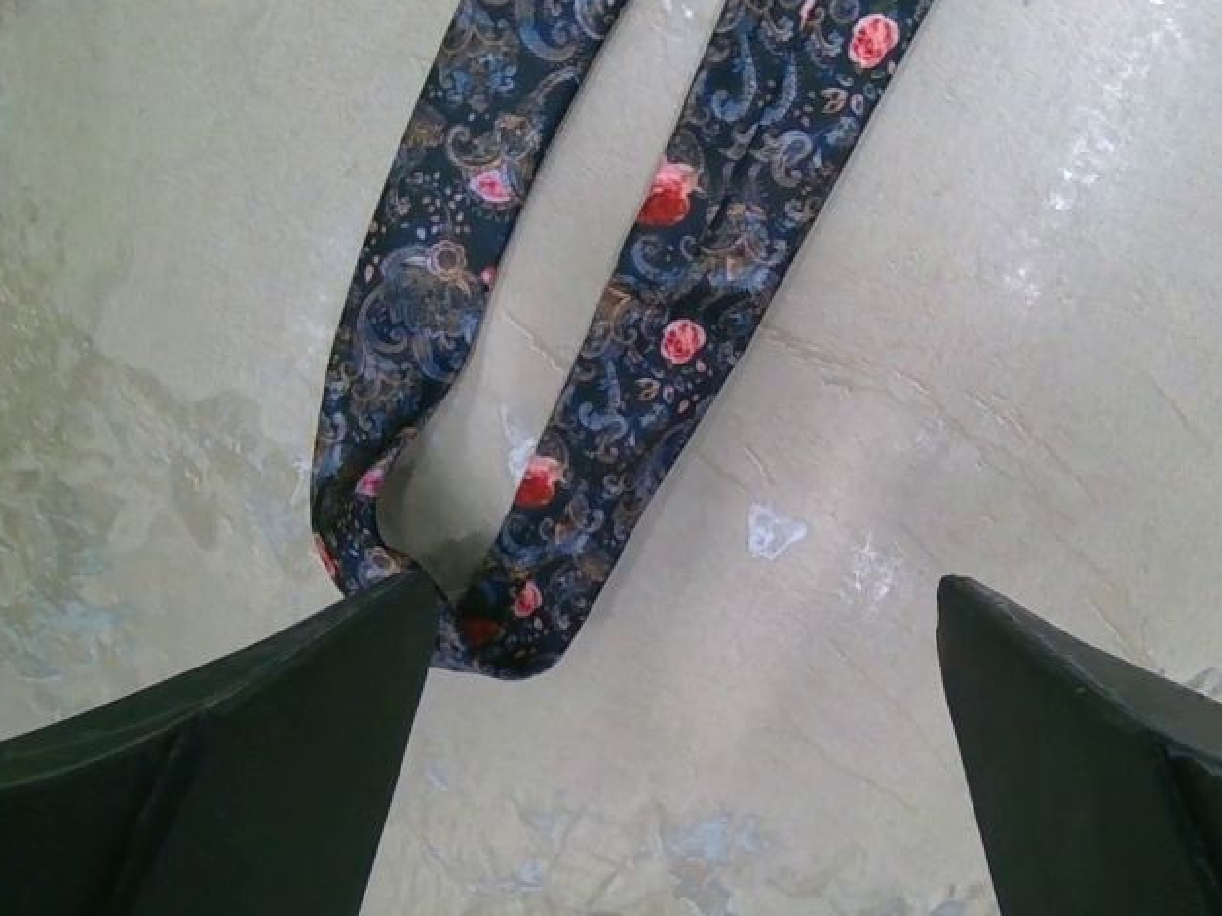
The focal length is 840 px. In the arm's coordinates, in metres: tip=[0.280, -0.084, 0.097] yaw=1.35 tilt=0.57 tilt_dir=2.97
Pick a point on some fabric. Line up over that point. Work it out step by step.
Fabric: pixel (807, 47)
Going straight down, the gripper lands at: (706, 453)
Gap right in the image: about 0.023 m
Gap up in the image: about 0.103 m
Image right, in the arm's axes = (cos(yaw), sin(yaw)) = (cos(1.35), sin(1.35)) = (0.219, 0.976)
Image up, in the arm's axes = (-sin(yaw), cos(yaw)) = (-0.976, 0.219)
Move = gap right * image right + gap up * image up = 0.023 * (0.219, 0.976) + 0.103 * (-0.976, 0.219) = (-0.095, 0.045) m
Goal = tip + move = (0.280, -0.084) + (-0.095, 0.045) = (0.185, -0.039) m
Length of the move = sqrt((-0.095)^2 + 0.045^2) = 0.105 m
Lined up before the move (within 0.02 m)? 0.105 >= 0.02, so no
